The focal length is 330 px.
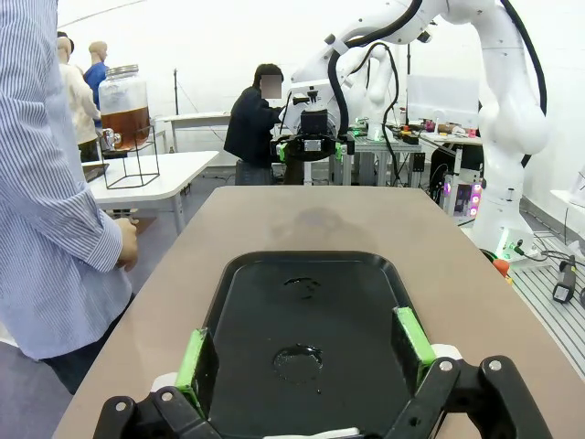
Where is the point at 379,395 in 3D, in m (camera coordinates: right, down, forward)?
(0.083, 0.165, 0.311)

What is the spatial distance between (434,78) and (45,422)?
323.0 cm

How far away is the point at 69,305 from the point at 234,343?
28.1cm

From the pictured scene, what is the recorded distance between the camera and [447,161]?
284.1 cm

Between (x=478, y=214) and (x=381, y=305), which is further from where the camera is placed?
(x=478, y=214)

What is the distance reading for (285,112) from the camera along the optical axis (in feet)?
2.17

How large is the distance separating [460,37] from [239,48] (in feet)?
9.06

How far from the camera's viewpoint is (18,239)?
346 mm

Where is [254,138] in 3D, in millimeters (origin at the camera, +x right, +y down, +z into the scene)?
(-349, -757, 2437)

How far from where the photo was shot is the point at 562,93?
213.2 centimetres

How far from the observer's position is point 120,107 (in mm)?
801

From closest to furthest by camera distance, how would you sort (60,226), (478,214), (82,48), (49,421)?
(60,226)
(478,214)
(49,421)
(82,48)

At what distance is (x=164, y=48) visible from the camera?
3.42 meters

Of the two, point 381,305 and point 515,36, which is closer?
point 381,305

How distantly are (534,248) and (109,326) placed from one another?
3.450 ft

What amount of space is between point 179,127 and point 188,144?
77.4 centimetres

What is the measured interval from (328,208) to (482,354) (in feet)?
1.63

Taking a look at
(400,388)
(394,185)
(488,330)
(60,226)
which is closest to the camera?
(400,388)

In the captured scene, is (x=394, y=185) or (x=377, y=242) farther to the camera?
(x=394, y=185)

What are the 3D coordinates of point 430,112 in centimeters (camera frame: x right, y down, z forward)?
(107.8, -102.4, 244.2)

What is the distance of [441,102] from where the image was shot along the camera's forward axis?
232.8 centimetres

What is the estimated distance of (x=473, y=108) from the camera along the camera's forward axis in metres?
2.17

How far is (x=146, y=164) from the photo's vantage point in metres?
1.16
